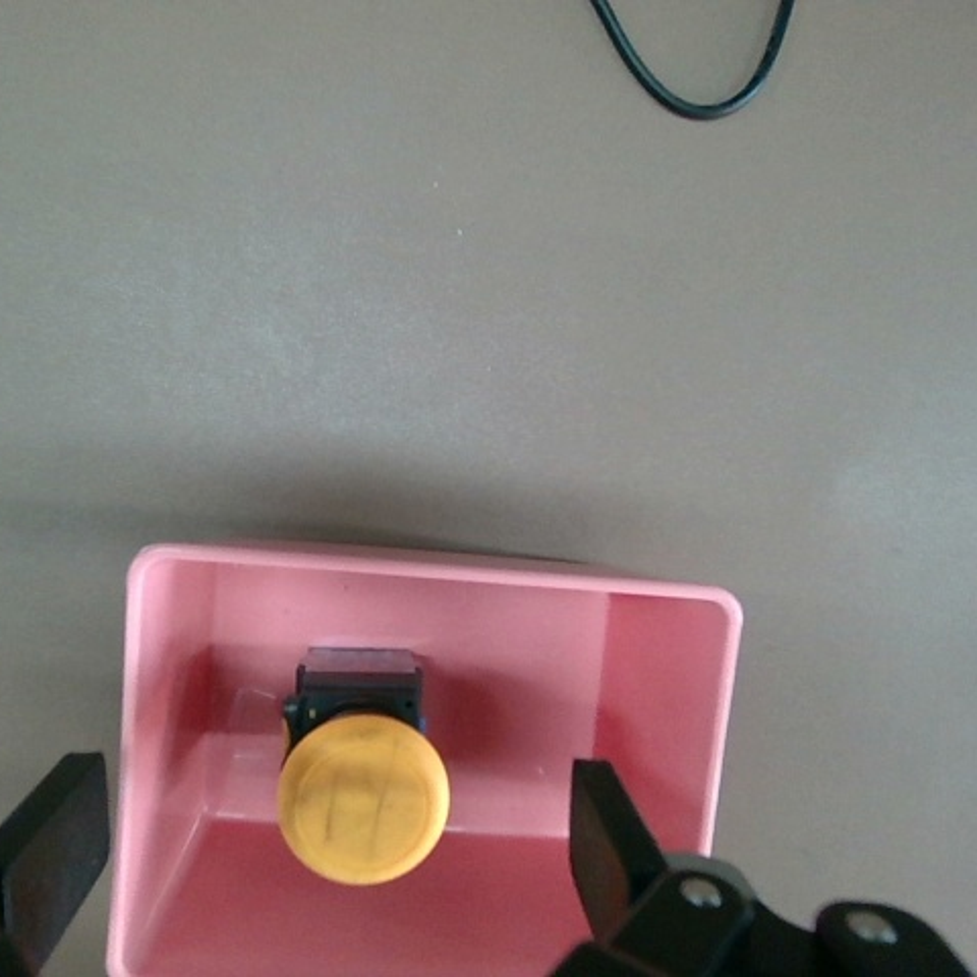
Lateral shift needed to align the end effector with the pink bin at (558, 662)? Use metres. 0.064 metres right
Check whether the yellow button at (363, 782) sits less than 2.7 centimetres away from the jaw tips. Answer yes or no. Yes
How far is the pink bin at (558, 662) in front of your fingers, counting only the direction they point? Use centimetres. About 9.2 centimetres
